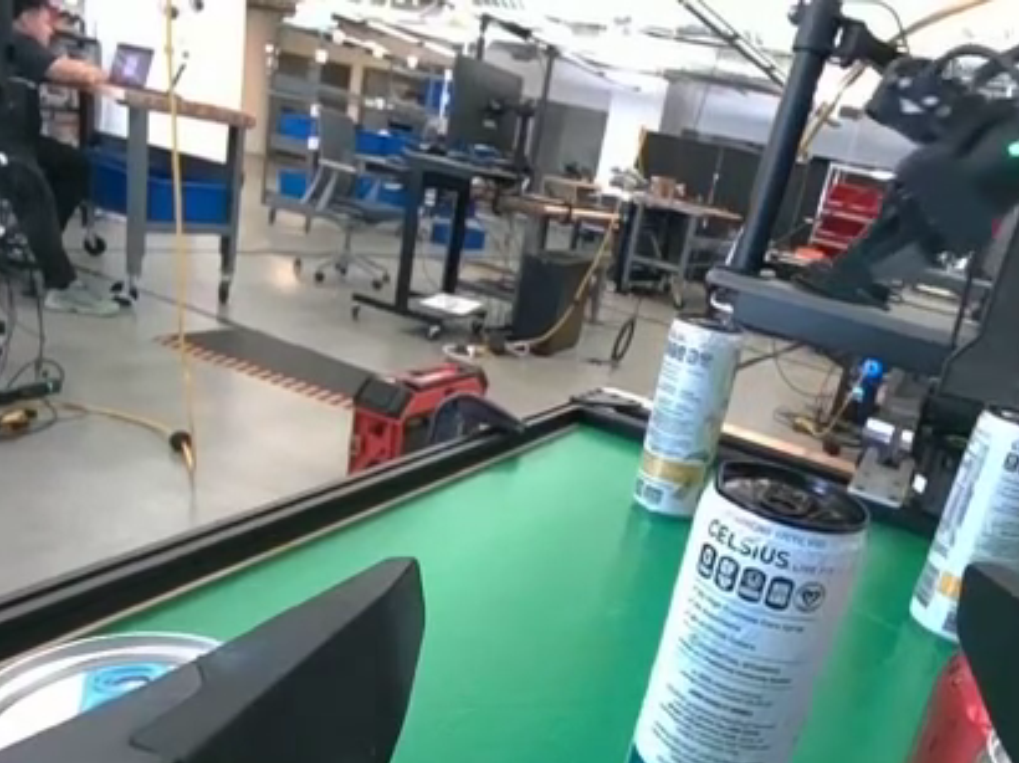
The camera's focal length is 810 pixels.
The span of the white-labelled can at (704,344) along its longest direction is 154 millimeters.
The white can at (776,543) and the white-labelled can at (704,344) differ in depth, and the closer of them is the white can.
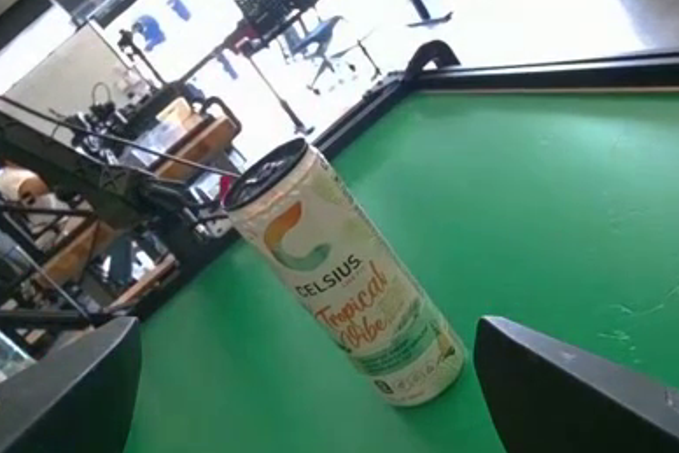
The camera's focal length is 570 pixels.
The span of the canned beverage at (296,216) along its longest direction is 165 millimeters.
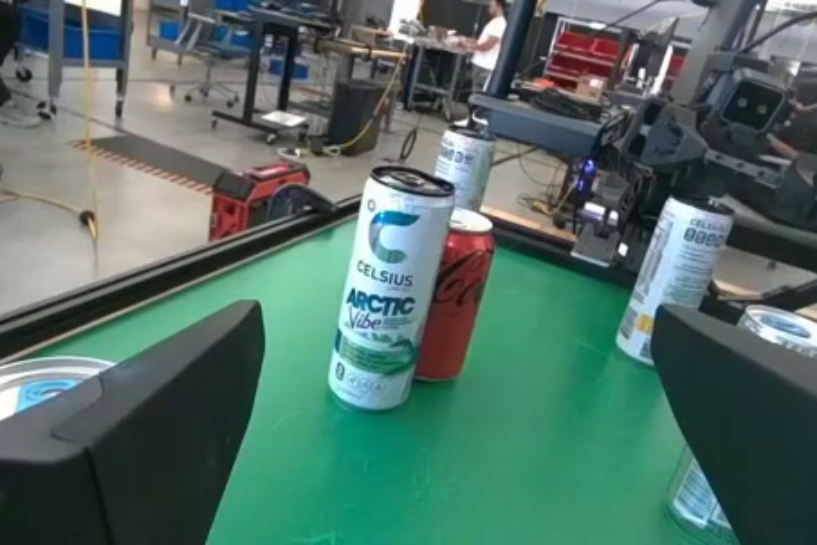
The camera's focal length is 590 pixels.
The span of the white can at (408,199) along its longest direction is 156 millimeters.
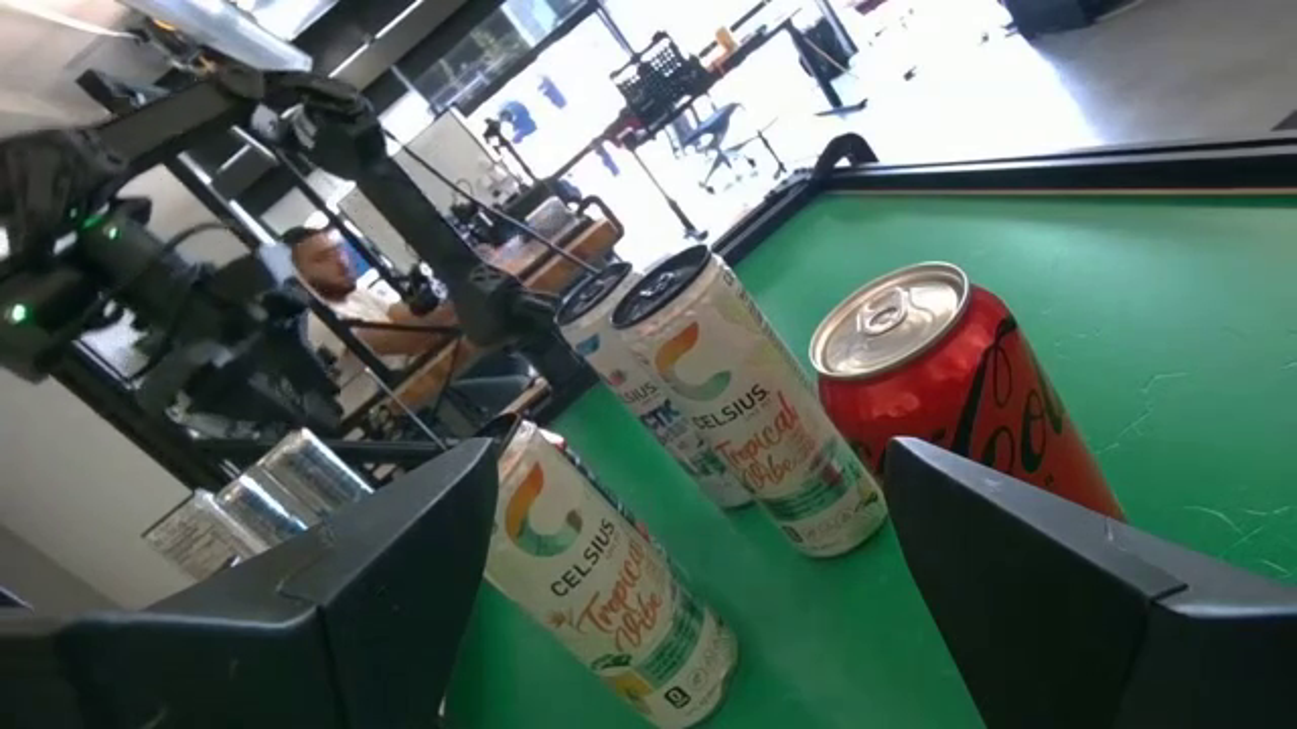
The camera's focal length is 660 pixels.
The span of the white canned beverage at (692,325) along its longest direction is 168 millimeters.
